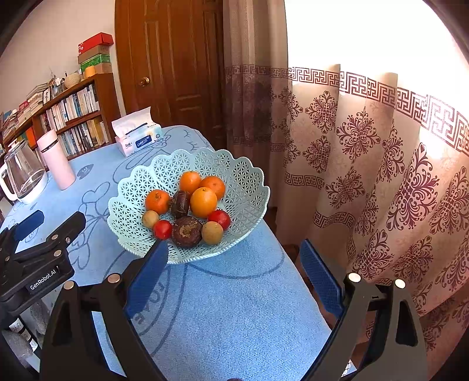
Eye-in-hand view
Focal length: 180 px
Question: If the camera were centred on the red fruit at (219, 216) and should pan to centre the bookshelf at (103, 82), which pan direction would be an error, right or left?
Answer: Right

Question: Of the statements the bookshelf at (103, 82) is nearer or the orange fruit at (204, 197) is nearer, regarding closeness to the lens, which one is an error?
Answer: The bookshelf is nearer

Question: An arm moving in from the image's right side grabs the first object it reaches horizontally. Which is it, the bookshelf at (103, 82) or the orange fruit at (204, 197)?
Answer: The orange fruit

